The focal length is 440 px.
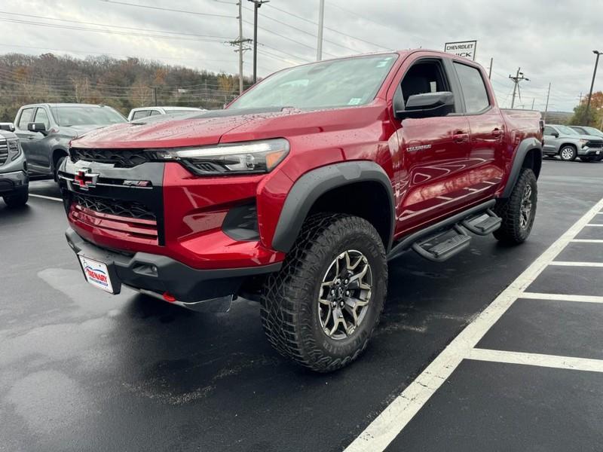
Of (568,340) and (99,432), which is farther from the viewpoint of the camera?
(568,340)

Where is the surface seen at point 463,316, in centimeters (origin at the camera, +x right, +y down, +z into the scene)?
(121, 68, 331)

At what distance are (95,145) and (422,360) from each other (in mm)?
2233

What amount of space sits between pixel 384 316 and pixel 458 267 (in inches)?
60.4

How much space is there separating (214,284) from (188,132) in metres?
0.75

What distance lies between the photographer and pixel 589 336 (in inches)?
118

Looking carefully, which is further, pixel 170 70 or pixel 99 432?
pixel 170 70

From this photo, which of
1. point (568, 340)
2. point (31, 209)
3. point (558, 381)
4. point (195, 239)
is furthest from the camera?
point (31, 209)

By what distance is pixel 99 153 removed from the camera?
7.66 feet

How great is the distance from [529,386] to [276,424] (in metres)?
1.40

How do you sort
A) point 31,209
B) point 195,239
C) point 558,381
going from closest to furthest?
point 195,239, point 558,381, point 31,209

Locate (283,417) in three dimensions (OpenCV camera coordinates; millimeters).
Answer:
(-92, 953, 2201)

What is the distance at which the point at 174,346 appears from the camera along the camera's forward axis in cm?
292

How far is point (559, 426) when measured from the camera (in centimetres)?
210

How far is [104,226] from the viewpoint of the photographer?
238 cm

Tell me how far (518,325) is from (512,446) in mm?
1356

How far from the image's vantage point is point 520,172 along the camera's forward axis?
4.95 meters

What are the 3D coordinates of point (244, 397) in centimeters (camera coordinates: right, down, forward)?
(-30, 92, 237)

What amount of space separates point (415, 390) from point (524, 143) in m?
3.45

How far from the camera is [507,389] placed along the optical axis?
2.41 metres

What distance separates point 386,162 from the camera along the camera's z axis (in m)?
2.71

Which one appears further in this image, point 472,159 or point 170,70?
point 170,70

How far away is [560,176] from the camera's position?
13539 mm
